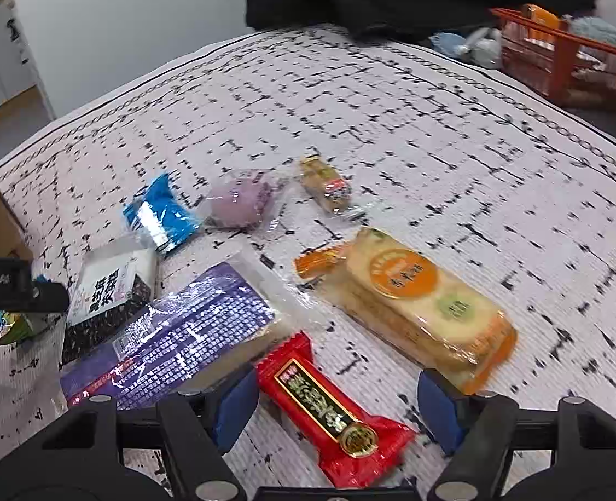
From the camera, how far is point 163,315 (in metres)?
0.179

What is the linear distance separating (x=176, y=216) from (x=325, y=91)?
196 millimetres

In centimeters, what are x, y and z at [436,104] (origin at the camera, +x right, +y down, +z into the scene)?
(11.3, -13.2, 33.6)

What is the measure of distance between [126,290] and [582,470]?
204mm

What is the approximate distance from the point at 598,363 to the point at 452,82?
300 mm

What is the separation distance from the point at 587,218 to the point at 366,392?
18.3 centimetres

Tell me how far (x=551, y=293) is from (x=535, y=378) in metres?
0.052

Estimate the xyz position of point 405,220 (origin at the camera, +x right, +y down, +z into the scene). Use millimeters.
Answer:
(59, -18, 242)

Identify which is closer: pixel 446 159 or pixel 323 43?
pixel 446 159

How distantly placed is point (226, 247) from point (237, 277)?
0.195 feet

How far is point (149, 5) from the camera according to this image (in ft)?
3.867

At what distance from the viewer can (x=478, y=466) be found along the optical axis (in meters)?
0.059

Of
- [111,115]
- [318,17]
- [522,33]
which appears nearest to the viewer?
[522,33]

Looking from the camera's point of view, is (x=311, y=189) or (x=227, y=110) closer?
(x=311, y=189)

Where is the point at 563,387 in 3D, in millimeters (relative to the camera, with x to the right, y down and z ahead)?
(115, 61, 151)

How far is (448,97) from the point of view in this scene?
1.125ft

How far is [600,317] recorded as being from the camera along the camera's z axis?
0.557 ft

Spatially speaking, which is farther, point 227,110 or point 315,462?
point 227,110

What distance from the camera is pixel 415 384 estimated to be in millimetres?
164

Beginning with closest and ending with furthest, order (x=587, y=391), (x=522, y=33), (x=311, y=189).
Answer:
(x=587, y=391) < (x=311, y=189) < (x=522, y=33)

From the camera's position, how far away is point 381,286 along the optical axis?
6.95 inches

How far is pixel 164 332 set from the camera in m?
0.174

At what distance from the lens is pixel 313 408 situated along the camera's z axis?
0.145 metres
